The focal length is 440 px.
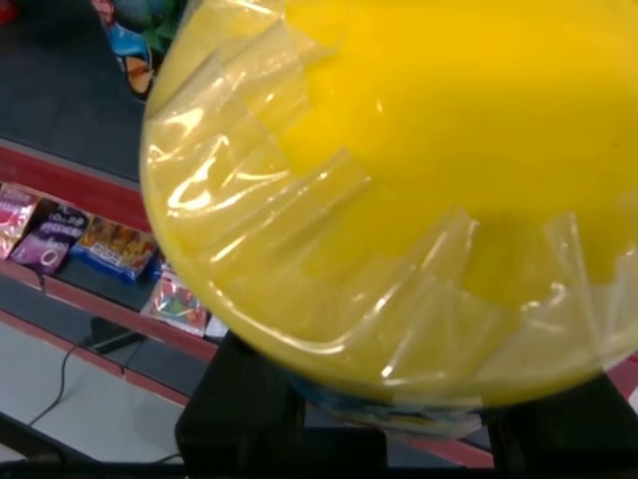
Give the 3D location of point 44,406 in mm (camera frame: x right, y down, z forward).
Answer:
(-730, 445, 1224)

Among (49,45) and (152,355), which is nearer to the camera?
(49,45)

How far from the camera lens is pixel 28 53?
0.55 meters

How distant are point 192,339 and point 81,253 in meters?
0.28

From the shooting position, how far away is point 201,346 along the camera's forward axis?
76.1 centimetres

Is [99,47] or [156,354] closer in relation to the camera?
[99,47]

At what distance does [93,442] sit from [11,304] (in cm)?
48.3

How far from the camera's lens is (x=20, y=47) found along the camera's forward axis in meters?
0.56

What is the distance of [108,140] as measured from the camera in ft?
1.44

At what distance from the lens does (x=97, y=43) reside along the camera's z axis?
552 mm

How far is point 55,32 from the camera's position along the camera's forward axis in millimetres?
575

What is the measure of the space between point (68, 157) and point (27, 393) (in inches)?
43.56

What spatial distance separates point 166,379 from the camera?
116.5 cm

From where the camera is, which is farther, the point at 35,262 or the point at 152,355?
the point at 152,355

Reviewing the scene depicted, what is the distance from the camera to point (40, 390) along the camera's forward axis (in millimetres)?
1246

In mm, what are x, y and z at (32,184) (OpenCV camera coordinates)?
(-281, -54, 452)

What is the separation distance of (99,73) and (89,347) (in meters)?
0.94

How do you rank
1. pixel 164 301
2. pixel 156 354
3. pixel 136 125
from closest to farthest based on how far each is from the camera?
pixel 136 125 < pixel 164 301 < pixel 156 354

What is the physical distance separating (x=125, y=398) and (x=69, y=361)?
0.21 meters

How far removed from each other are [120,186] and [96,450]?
1031mm

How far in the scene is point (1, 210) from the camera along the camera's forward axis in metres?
0.93

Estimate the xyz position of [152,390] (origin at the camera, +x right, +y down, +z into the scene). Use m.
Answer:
(-0.440, 0.398, 1.191)

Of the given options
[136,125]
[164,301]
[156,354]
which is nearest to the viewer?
[136,125]
